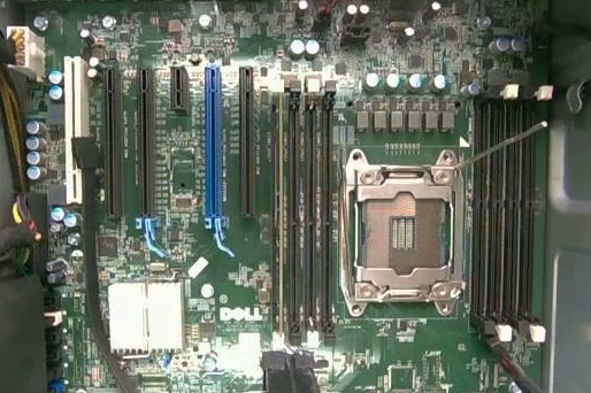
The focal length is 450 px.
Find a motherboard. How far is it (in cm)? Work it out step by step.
Position in the image: (291, 206)
Edge pixels: (51, 216), (543, 204)
Size in the image = √((543 − 51)² + (216 − 204)²) = 492 px
Real size ≈ 30.4 cm
Depth = focal length × real size / size in the image = 450 × 30.4 / 492 = 27.8 cm
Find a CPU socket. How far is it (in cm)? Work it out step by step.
Position in the image: (401, 212)
Edge pixels: (401, 166), (401, 301)
Size in the image = 301 − 166 = 135 px
Real size ≈ 8.3 cm
Depth = focal length × real size / size in the image = 450 × 8.3 / 135 = 27.7 cm
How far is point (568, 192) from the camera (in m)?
0.270
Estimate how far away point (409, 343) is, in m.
0.285
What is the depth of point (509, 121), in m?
0.275
